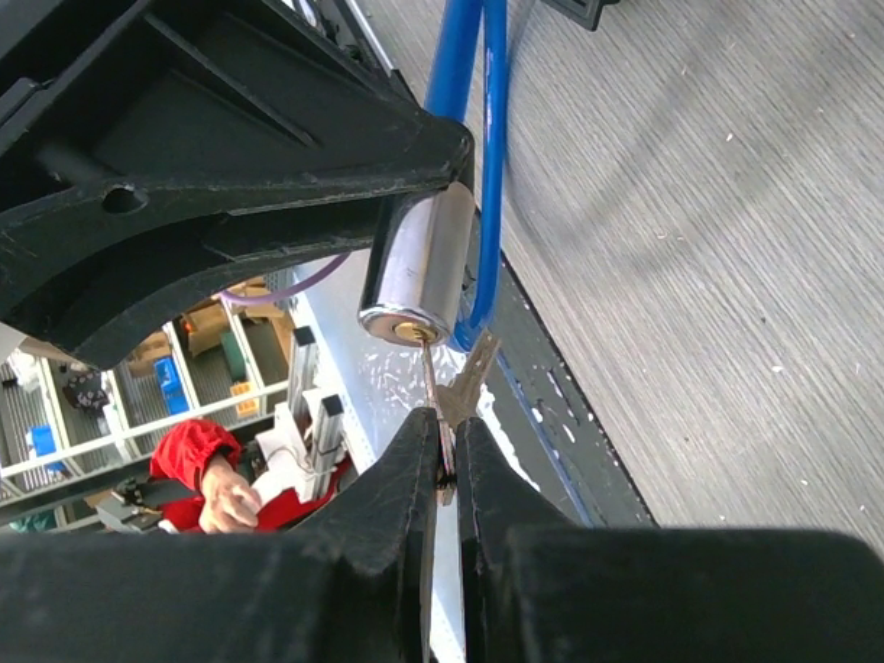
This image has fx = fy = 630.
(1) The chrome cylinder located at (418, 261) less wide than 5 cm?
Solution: Yes
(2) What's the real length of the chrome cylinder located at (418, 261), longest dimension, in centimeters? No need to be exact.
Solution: Around 4 cm long.
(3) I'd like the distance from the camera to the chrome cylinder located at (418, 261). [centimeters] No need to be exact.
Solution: Roughly 16 cm from the viewpoint.
